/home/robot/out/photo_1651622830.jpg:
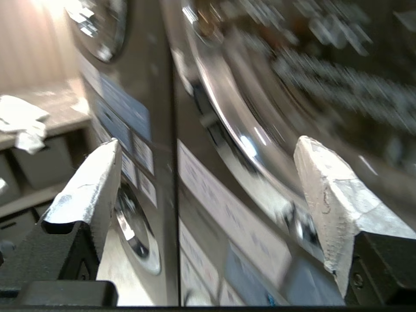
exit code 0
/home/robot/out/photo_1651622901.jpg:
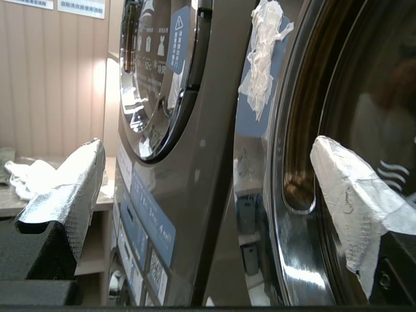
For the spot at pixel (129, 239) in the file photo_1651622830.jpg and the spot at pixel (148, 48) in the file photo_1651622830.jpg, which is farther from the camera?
The spot at pixel (129, 239) in the file photo_1651622830.jpg

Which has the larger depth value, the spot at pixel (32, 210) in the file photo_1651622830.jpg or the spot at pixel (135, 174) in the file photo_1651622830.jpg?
The spot at pixel (32, 210) in the file photo_1651622830.jpg

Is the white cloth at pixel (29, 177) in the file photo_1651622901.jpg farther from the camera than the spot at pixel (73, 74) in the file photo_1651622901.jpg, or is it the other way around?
The spot at pixel (73, 74) in the file photo_1651622901.jpg

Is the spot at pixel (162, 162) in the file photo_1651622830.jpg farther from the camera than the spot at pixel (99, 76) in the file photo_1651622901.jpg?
No

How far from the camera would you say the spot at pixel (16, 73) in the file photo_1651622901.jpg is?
122 cm

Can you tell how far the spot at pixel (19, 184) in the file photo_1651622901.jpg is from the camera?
109 cm

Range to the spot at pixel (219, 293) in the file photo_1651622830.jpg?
63 cm

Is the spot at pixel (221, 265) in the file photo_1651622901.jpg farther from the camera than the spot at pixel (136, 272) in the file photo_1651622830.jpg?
No

